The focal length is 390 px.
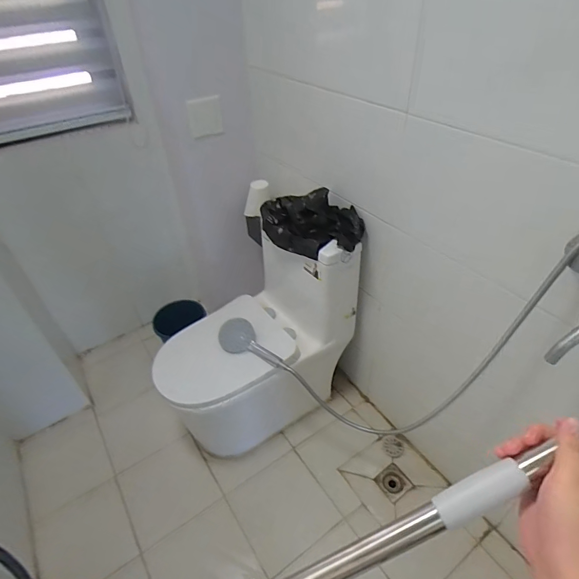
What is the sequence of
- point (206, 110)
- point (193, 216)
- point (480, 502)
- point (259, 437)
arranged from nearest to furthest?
point (480, 502) → point (206, 110) → point (259, 437) → point (193, 216)

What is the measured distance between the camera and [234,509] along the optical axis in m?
1.374

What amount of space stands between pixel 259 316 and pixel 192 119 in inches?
28.06

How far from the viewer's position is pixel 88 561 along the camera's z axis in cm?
120.4

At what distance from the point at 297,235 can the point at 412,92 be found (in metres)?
0.481

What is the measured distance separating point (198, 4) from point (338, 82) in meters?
0.586

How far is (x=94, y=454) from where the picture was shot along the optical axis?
147.4 centimetres

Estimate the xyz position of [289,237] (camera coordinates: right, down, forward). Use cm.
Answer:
(-0.1, -15.7, 118.2)

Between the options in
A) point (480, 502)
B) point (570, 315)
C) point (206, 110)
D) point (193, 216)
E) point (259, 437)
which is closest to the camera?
point (480, 502)

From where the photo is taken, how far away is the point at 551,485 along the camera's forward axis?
31.4cm

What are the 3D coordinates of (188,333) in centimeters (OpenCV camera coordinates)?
(-35.0, 15.3, 133.9)

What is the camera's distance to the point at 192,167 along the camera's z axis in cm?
162.6

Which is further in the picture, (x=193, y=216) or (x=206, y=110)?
(x=193, y=216)

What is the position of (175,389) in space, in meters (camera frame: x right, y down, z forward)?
(-0.360, 0.318, 1.228)

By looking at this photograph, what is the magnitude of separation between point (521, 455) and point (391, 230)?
0.951 metres

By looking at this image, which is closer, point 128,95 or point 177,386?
point 177,386

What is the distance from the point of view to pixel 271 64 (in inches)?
55.89

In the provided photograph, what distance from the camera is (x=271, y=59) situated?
1406 mm

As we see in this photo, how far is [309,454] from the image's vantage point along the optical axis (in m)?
1.478

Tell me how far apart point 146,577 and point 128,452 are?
406mm

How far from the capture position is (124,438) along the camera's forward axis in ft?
4.877

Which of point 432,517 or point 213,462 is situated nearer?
point 432,517

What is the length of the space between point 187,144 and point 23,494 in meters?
1.421
